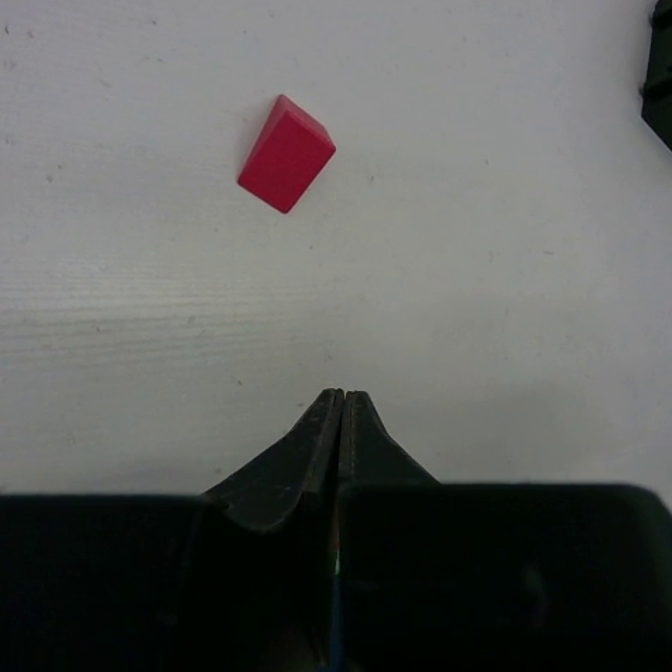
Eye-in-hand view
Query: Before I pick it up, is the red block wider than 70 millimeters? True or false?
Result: false
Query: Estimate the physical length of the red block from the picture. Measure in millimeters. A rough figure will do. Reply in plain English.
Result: I make the red block about 45 millimeters.
